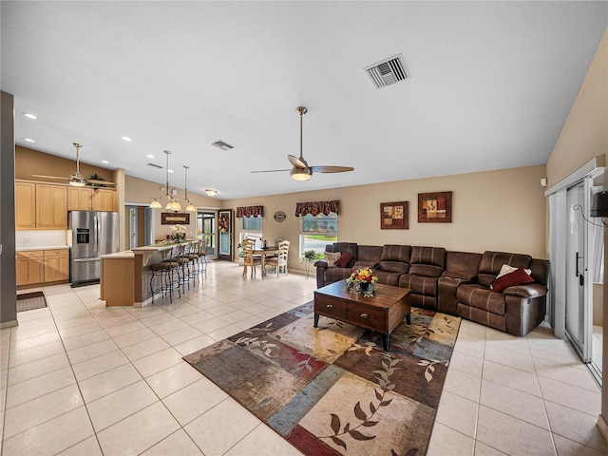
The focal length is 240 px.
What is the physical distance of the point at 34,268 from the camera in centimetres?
530

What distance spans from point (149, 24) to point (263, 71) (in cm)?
95

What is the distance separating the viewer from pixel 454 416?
1.86 m

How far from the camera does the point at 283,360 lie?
2607 mm

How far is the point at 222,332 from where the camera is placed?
3.29 m

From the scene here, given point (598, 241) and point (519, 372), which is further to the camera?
point (598, 241)

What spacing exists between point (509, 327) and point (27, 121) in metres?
8.19

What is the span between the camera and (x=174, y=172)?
662 cm

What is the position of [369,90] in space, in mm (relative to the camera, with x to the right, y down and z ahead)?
(673, -1420, 2451)

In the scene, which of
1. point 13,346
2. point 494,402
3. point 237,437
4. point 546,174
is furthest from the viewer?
point 546,174

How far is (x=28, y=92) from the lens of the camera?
313cm

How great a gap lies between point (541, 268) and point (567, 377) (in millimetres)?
1872

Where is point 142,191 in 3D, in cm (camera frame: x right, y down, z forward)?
(-512, -116, 750)

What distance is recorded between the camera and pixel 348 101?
2.66 m

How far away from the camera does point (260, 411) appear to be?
74.6 inches

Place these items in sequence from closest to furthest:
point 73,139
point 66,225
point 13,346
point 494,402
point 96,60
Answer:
point 494,402
point 96,60
point 13,346
point 73,139
point 66,225

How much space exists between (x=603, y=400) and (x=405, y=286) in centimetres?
270

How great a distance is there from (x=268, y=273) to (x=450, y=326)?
16.7ft

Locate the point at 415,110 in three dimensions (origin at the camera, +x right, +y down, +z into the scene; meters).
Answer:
(1.29, -1.35, 2.73)

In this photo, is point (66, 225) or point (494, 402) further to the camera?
point (66, 225)

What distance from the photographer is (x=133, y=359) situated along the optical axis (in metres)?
2.60

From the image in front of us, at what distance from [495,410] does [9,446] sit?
3524 millimetres

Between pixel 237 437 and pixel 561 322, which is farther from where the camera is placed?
pixel 561 322
